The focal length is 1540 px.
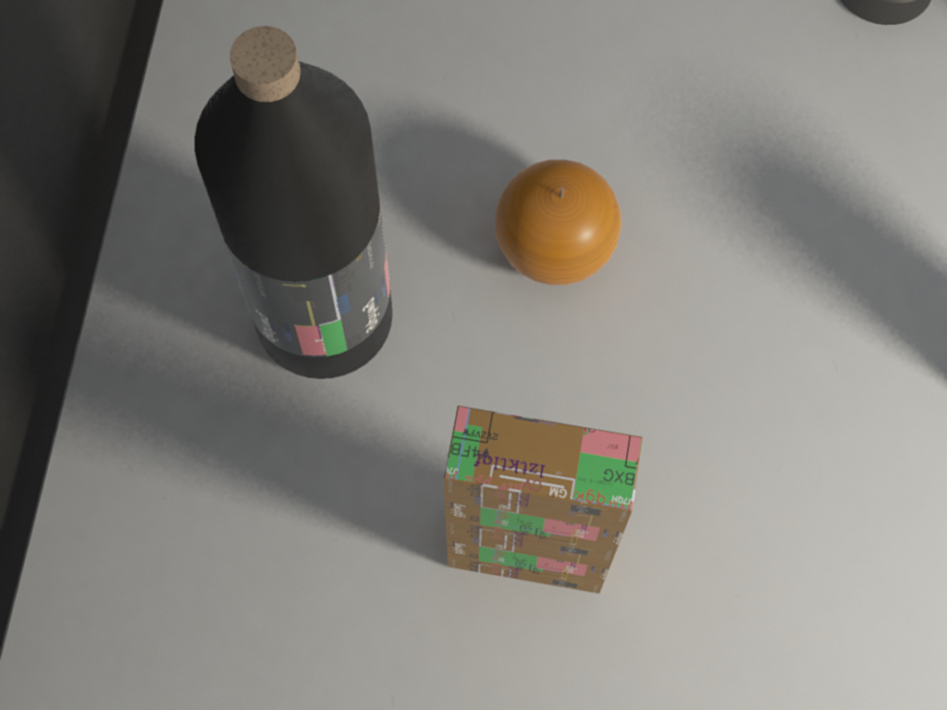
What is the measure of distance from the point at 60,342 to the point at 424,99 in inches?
11.44

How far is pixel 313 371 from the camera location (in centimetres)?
95.3

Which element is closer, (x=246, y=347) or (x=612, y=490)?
(x=612, y=490)

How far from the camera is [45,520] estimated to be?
934mm

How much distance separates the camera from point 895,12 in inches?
40.89

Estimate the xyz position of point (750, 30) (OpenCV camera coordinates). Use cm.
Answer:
(19.0, -22.2, 105.6)

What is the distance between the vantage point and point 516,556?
0.87 m

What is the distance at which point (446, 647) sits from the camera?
2.978ft

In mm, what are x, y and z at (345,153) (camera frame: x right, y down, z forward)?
(-62, -98, 744)

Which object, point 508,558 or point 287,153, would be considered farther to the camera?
point 508,558

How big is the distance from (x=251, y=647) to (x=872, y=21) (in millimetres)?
587

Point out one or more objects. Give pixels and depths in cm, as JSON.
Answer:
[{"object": "bottle", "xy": [298, 206], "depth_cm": 74.5}]

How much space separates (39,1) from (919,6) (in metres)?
0.57

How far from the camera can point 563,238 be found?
92.8 cm

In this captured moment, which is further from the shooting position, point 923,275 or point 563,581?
point 923,275

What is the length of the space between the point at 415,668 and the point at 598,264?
0.27 metres

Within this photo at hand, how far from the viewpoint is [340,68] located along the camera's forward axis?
1044 mm

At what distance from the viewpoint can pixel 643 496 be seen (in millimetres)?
940
